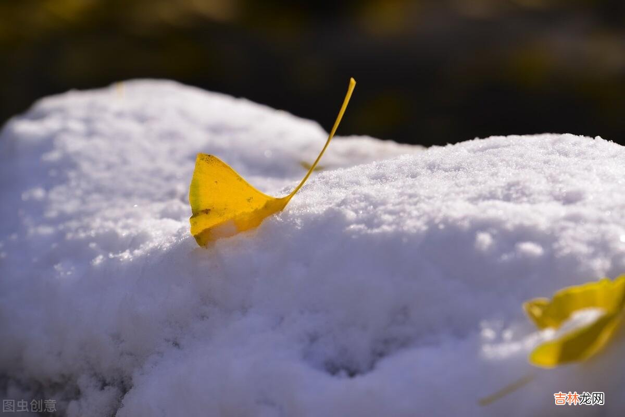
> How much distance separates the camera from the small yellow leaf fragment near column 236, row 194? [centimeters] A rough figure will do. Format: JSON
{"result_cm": 31}
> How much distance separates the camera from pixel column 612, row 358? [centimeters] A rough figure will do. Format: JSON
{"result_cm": 25}
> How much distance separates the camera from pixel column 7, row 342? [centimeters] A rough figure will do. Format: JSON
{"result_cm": 34}
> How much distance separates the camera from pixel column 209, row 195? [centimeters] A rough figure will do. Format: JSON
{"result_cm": 31}
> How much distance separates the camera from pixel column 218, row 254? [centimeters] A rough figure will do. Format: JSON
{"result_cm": 31}
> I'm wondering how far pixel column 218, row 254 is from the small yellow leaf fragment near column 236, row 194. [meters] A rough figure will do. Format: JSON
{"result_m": 0.02}
